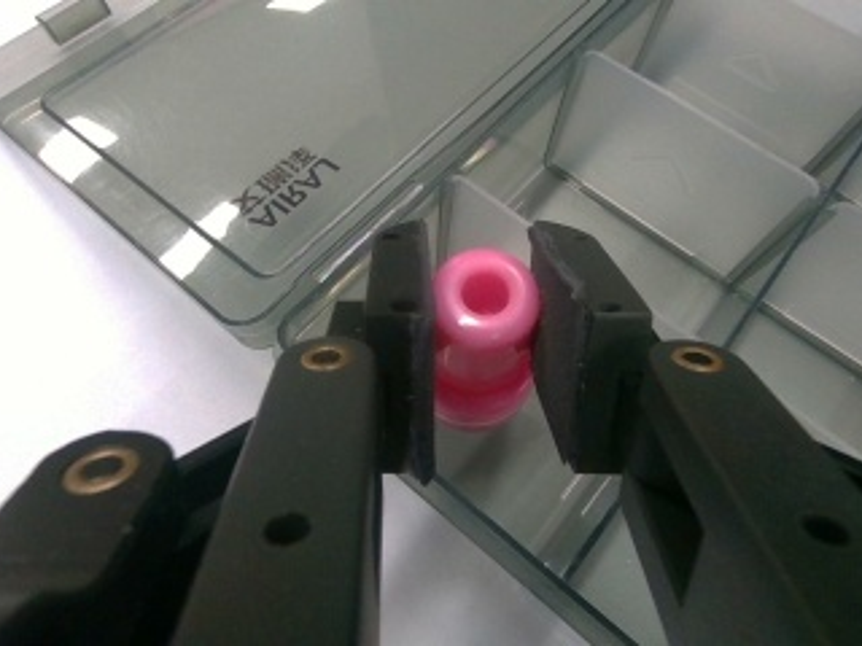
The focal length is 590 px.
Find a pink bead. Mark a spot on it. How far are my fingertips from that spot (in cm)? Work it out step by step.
Where the fingertips would meet: at (467, 297), depth ~ 10.8 cm
Pink bead: at (483, 281), depth ~ 10.8 cm
Forward = object depth - fingertip depth = 10.8 - 10.8 = 0.0 cm
Right of the fingertips ~ 0.3 cm
Down from the fingertips ~ -0.3 cm
Total distance = sqrt(forward**2 + right**2 + down**2) = sqrt(0.0**2 + 0.3**2 + (-0.3)**2) = 0.4 cm
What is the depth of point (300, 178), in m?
0.17
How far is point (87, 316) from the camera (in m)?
0.15
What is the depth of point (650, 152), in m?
0.14
